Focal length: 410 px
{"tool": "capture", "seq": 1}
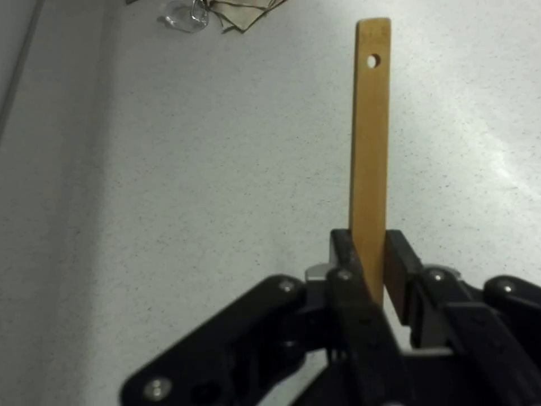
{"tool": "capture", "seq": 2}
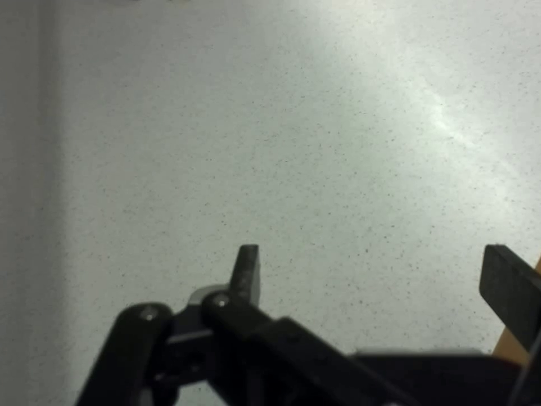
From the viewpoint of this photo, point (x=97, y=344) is 36.8 centimeters away.
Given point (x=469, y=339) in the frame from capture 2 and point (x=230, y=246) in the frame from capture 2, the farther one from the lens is point (x=230, y=246) in the frame from capture 2.
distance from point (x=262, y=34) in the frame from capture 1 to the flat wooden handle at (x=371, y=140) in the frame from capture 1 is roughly 42.9 centimeters
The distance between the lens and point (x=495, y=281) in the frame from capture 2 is 14.5 centimeters.
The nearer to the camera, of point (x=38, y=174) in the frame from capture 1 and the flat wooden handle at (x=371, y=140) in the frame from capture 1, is the flat wooden handle at (x=371, y=140) in the frame from capture 1.
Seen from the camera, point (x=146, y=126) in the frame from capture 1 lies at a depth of 51.5 centimeters.
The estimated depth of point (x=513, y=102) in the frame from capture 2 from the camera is 34.3 centimeters.
